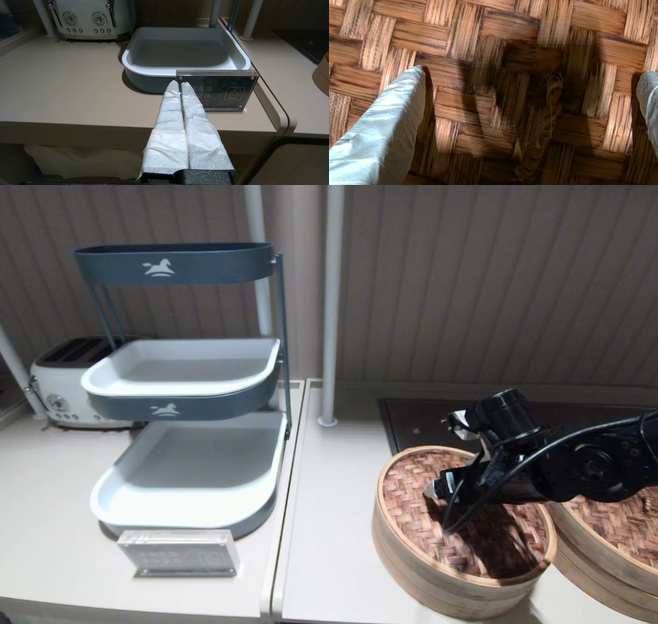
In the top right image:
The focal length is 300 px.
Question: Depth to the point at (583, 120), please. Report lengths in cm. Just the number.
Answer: 12.8

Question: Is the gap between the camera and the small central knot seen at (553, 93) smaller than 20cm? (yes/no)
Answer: yes

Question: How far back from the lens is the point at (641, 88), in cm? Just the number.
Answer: 11.5

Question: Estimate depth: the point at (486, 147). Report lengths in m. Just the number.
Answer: 0.131

